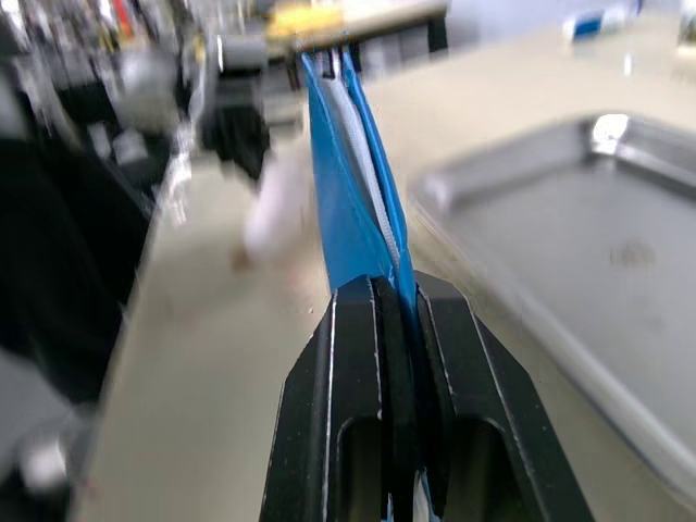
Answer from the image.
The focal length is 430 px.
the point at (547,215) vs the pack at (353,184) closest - the pack at (353,184)
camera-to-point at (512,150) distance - 347 mm
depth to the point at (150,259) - 384 mm
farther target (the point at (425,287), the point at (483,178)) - the point at (483,178)
